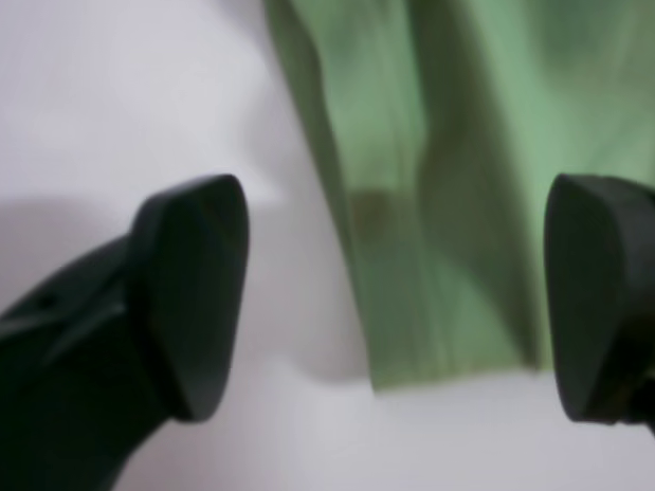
closer: point x=10, y=110 or point x=450, y=400:
Point x=450, y=400.
point x=102, y=384 to point x=57, y=482 dist:
0.5 inches.
measured depth of point x=57, y=482:
2.9 inches.
point x=10, y=110 → point x=91, y=366 length:
5.1 inches.
point x=98, y=395 depth from viewpoint:
3.1 inches.
point x=160, y=398 camera depth:
3.6 inches.
point x=160, y=398–point x=98, y=395 distance:
0.5 inches.
